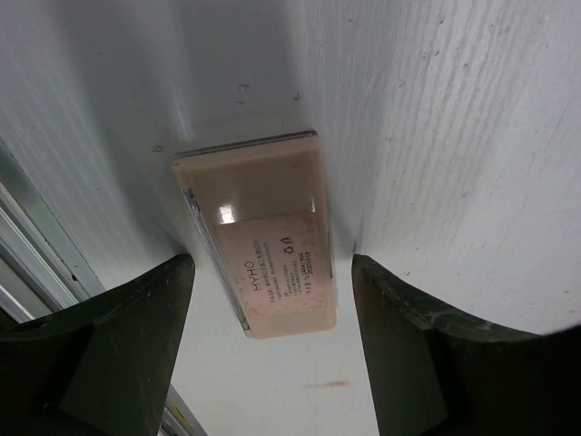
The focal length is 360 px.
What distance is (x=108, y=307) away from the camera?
8.9 cm

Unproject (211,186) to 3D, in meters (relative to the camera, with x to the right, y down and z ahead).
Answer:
(-0.023, -0.011, 0.114)

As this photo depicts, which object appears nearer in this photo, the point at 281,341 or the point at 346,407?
the point at 281,341

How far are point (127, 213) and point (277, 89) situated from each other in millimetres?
71

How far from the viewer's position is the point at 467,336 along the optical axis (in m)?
0.062

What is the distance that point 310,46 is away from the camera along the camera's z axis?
0.095 metres

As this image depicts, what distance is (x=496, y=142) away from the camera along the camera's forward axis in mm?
119

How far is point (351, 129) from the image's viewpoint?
0.113m

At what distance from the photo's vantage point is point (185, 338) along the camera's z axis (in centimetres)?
19.2

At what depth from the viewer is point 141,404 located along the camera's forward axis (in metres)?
0.100

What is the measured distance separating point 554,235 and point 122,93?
17.7cm

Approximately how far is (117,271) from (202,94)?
0.295 feet

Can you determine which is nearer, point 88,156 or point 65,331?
point 65,331

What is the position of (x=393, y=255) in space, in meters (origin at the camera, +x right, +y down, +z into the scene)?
(0.048, 0.015, 0.156)

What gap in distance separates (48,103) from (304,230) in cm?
8.9

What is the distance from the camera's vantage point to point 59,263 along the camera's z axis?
0.156 m

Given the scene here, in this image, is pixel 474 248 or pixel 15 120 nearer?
pixel 15 120

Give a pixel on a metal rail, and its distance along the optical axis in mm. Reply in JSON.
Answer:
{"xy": [36, 263], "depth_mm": 158}
